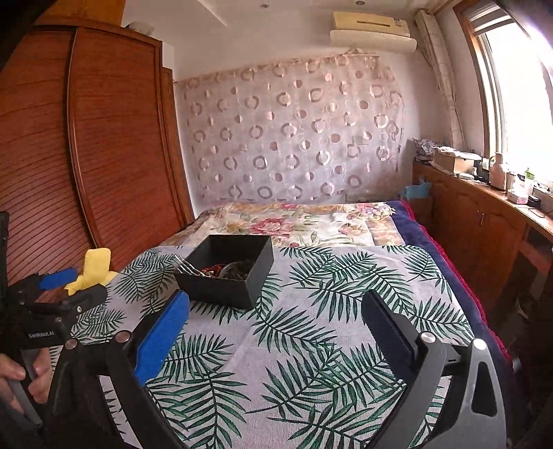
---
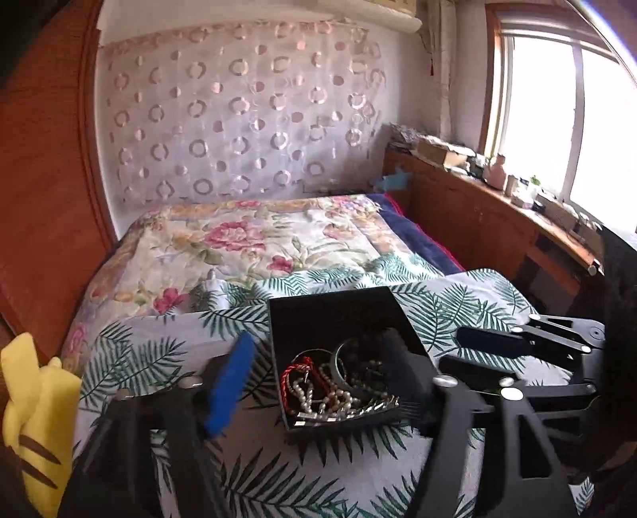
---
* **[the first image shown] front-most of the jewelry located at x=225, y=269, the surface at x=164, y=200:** The jewelry located at x=225, y=269
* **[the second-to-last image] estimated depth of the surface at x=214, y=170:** 2202 mm
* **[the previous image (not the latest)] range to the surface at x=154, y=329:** 71 mm
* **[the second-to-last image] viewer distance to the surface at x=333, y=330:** 240 mm
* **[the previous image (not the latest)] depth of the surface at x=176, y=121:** 1937 mm
